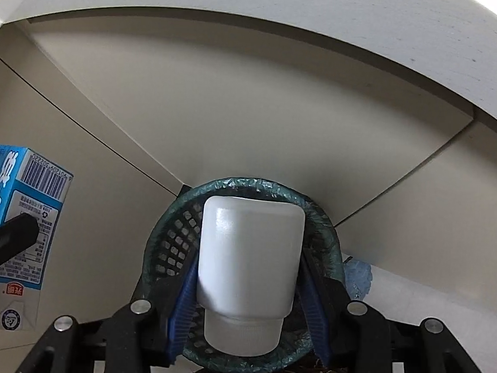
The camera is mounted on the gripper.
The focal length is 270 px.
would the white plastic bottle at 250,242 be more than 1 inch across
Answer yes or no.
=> yes
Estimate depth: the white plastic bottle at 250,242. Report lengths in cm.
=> 9.6
